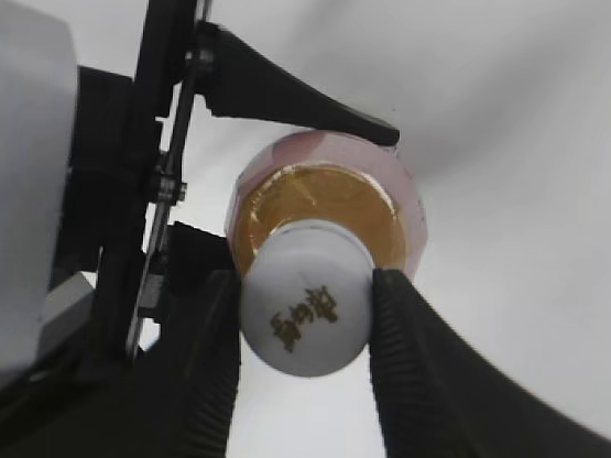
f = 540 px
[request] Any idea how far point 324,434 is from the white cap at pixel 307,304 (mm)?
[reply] 250 millimetres
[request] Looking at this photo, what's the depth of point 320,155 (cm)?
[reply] 17 centimetres
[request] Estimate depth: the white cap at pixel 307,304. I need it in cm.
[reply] 12 centimetres
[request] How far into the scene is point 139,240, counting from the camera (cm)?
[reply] 19 centimetres
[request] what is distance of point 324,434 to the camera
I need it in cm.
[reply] 34 centimetres
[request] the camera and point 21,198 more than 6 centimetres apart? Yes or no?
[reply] yes
